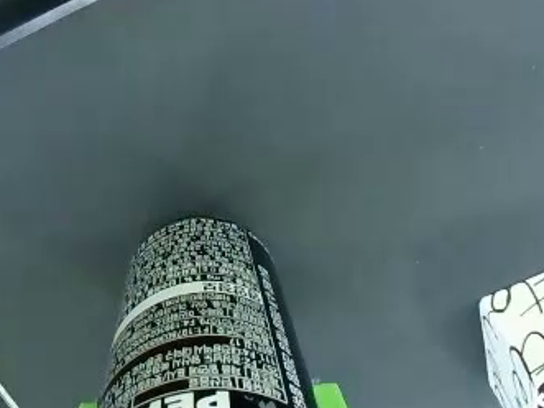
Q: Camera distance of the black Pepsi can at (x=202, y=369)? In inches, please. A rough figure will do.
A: I'd estimate 5 in.
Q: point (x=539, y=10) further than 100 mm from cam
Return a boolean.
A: True
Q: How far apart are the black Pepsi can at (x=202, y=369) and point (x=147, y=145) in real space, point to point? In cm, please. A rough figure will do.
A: Best guess: 9 cm.
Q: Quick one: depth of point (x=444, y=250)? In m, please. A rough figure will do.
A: Estimated at 0.22 m.
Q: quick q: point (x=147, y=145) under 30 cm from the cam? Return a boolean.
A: True
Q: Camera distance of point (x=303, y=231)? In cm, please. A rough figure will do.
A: Approximately 21 cm.
